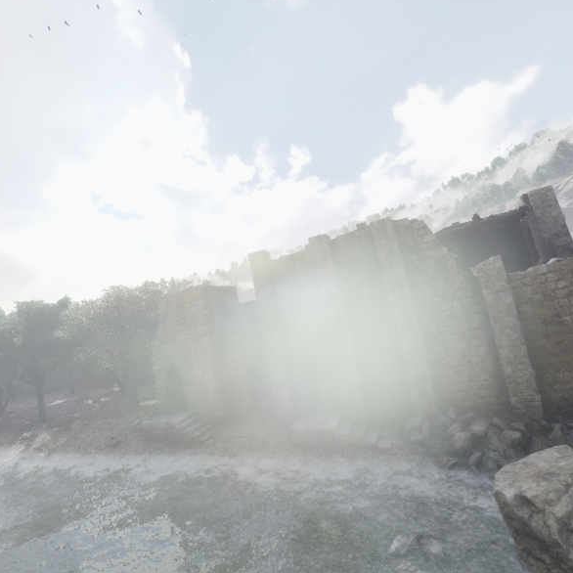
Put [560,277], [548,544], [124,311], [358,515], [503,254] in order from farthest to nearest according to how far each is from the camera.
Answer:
1. [124,311]
2. [503,254]
3. [560,277]
4. [358,515]
5. [548,544]

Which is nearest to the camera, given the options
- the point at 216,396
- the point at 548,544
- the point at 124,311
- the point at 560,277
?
the point at 548,544

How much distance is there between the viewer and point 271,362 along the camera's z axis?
23.0 meters

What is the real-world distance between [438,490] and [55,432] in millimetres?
30803

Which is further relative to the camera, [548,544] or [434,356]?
[434,356]

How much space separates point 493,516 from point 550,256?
16374 mm

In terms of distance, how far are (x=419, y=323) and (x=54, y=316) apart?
34.5 meters

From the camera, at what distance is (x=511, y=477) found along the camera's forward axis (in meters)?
10.9

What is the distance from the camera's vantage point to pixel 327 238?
848 inches

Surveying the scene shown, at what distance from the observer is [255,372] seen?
92.7ft

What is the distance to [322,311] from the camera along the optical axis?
2201 centimetres

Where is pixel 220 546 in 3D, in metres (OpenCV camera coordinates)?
(-2.82, 10.96, 13.50)

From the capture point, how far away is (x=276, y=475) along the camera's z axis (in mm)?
17738

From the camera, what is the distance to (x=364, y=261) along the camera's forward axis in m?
21.0

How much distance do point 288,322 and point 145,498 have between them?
13367 mm

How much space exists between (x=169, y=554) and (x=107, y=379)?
39.4 metres

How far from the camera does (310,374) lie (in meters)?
23.0

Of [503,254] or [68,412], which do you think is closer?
[503,254]

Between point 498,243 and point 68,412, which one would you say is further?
point 68,412

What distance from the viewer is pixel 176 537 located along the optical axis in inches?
566

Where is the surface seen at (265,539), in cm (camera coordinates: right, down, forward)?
(-92, 1067, 1354)

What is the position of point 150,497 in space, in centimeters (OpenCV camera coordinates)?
(-769, 1182, 1772)

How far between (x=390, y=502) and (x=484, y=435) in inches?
242
